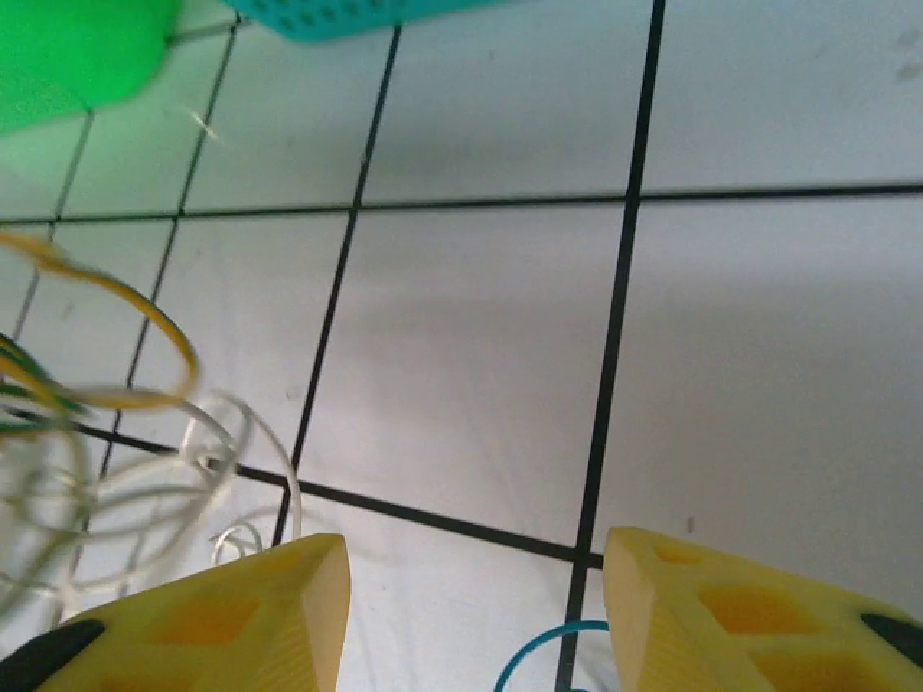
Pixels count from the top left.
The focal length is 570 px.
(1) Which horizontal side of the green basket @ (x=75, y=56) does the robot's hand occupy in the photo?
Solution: right
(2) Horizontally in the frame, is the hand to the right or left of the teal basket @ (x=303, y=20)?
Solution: right
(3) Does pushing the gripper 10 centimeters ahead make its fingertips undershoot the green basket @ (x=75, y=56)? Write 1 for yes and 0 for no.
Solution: 1
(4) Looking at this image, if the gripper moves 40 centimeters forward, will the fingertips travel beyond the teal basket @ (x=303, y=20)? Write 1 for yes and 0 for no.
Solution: 1
